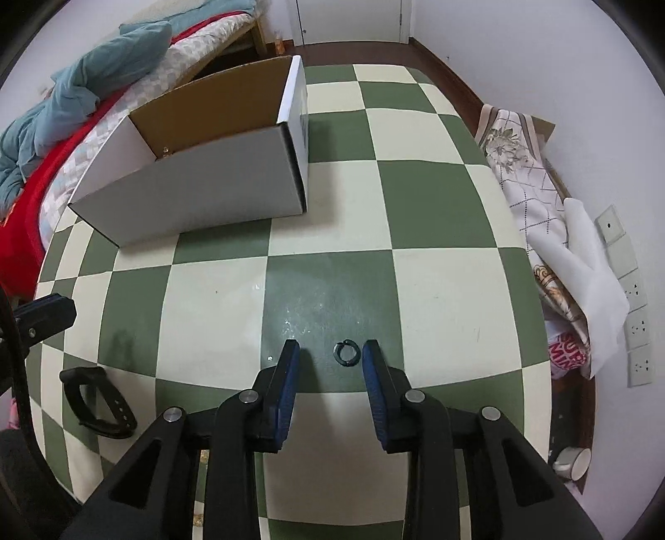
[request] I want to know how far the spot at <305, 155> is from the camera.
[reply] 0.162m.
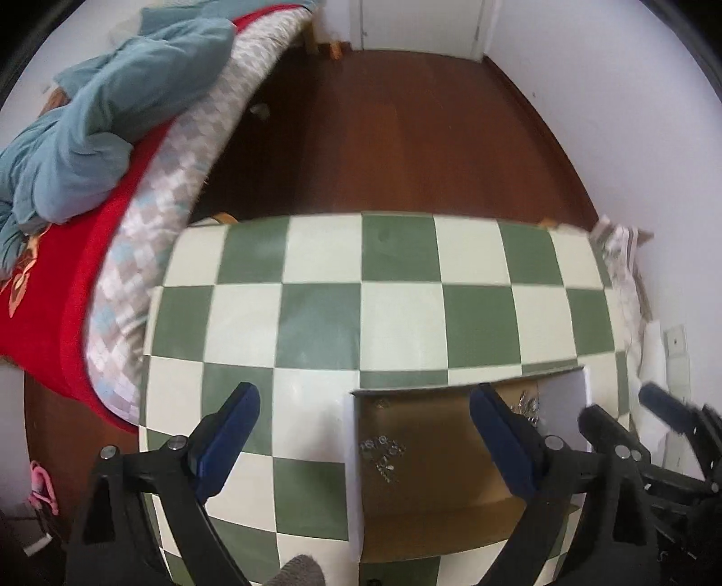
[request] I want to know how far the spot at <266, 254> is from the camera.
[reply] 0.268m.
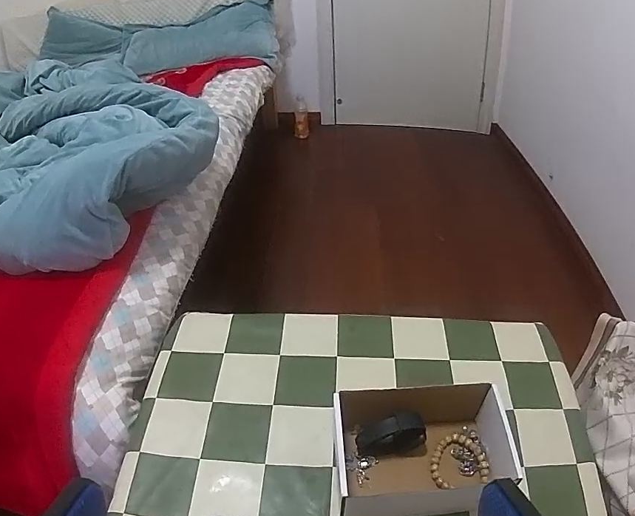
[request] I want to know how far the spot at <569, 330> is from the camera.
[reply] 1.246m.
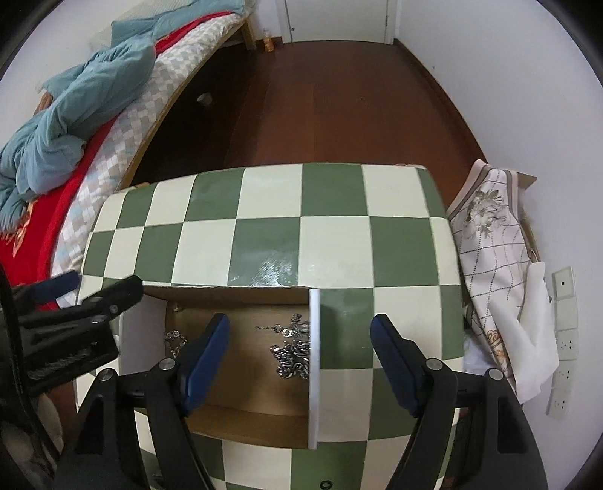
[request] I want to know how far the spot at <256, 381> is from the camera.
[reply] 0.205m.
